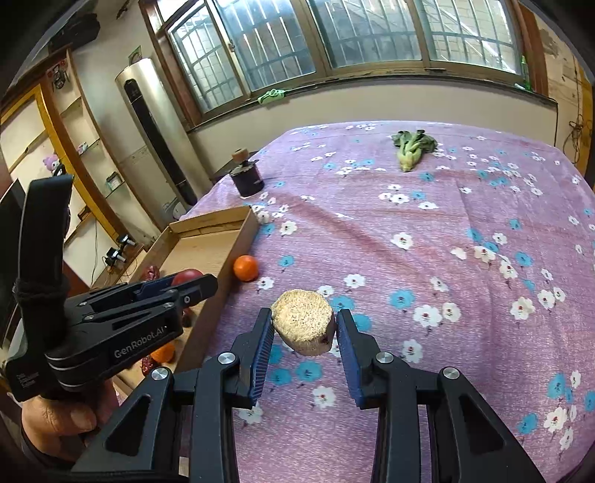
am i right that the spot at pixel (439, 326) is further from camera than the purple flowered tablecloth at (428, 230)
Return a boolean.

false

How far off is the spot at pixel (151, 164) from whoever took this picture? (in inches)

65.8

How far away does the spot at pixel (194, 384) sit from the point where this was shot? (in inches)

2.6

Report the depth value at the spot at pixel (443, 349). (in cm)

15.3

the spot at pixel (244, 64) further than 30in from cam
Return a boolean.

true

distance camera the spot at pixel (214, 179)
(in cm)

154.9

